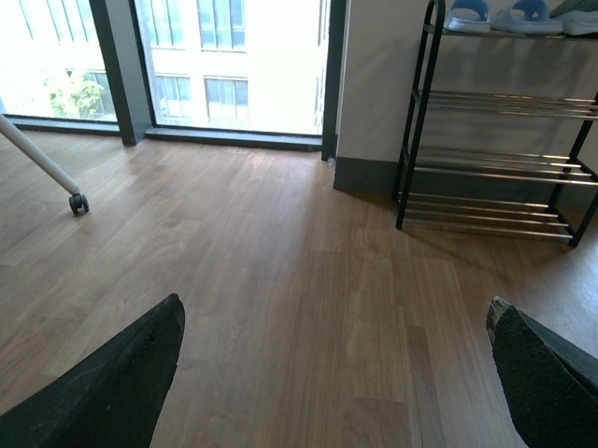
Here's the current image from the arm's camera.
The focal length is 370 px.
Query: How far does point x=38, y=195 sit from the caster seen at x=79, y=202? Roughly is fine.
Result: ~214 mm.
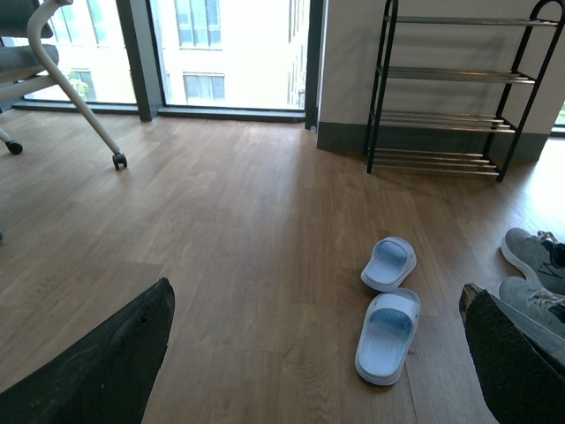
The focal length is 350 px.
Query: How far does point x=252, y=138 sit from point x=312, y=54? Roughly is fine.
Result: ~448 mm.
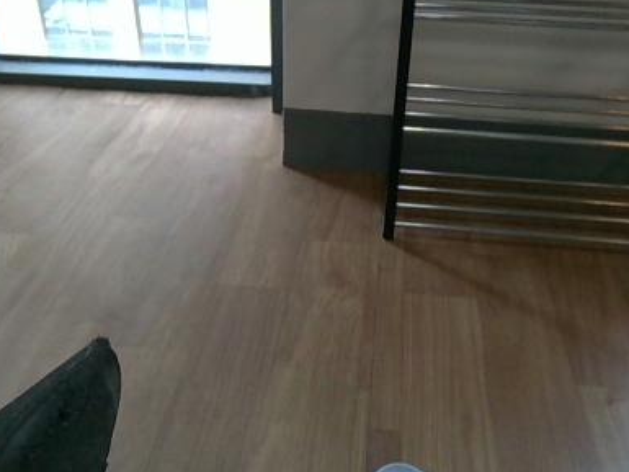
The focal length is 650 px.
Query: How far does point x=286, y=260 sit from point x=286, y=249? Roughly is fine.
Result: ~32 mm.
